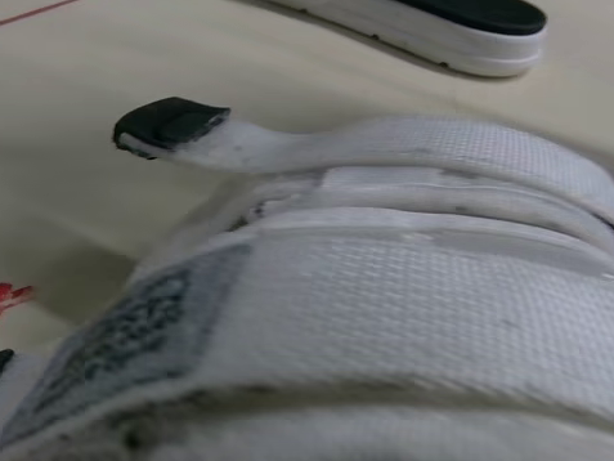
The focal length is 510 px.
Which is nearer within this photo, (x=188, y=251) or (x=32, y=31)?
(x=188, y=251)

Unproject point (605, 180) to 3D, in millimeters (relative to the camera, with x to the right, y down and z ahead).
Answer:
(52, -9, 84)

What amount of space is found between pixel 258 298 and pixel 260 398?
12mm

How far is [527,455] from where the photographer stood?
0.05 meters

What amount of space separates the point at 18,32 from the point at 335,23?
149 mm

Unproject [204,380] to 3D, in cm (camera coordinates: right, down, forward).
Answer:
(-1.1, 1.7, 5.6)

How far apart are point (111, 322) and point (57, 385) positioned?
10 millimetres

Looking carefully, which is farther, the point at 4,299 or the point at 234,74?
the point at 234,74

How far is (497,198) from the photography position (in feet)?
0.23

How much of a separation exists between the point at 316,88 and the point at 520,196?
0.18 meters

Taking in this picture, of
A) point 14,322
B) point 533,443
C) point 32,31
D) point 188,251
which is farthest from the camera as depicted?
point 32,31

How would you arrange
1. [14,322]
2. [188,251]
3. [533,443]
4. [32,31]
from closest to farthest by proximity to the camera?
1. [533,443]
2. [188,251]
3. [14,322]
4. [32,31]

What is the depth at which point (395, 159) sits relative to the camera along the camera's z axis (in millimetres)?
77

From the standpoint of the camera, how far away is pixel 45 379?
72 mm

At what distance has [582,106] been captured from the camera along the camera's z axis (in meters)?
0.26

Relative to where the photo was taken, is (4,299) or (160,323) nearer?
(160,323)

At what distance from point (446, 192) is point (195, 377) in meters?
0.04

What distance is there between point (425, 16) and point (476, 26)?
0.087 feet

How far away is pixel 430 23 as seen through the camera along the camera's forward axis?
9.70 inches

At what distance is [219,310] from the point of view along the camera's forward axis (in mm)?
61

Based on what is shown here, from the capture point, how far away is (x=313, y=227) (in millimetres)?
65

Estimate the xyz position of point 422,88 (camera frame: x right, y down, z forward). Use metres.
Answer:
(0.055, -0.067, 0.236)

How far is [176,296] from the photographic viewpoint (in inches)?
2.57
